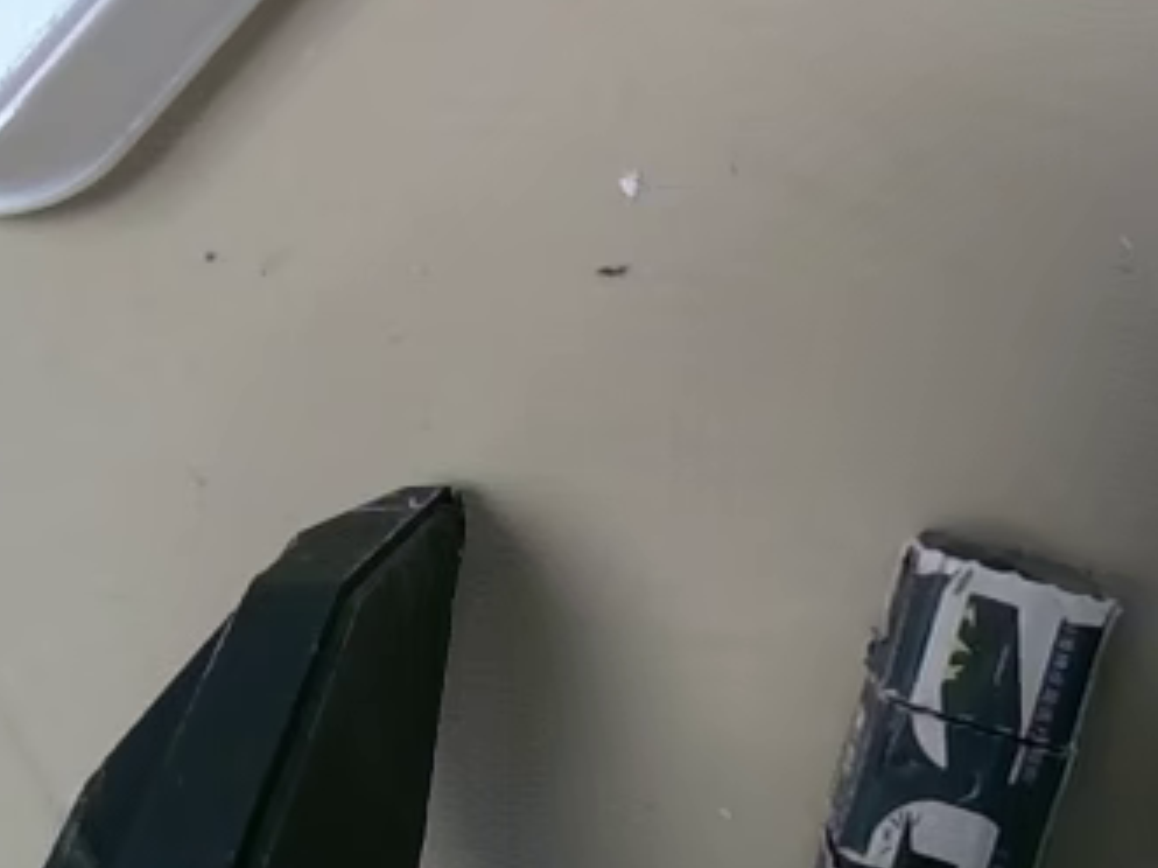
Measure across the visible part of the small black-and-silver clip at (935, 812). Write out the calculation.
True size: about 1.7 cm
Endpoints: (834, 783), (1039, 843)
Apparent size = sqrt((1039 - 834)^2 + (843 - 783)^2) = 214 px
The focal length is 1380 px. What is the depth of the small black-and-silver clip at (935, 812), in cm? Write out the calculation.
Distance = focal length * true size / apparent size = 1380 * 1.7 / 214 = 11.0 cm
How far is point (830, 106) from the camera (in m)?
0.119
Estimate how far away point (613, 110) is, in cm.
11.9
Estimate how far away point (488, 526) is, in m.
0.121
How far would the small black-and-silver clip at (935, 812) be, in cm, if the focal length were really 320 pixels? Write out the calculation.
Distance = focal length * true size / apparent size = 320 * 1.7 / 214 = 2.5 cm
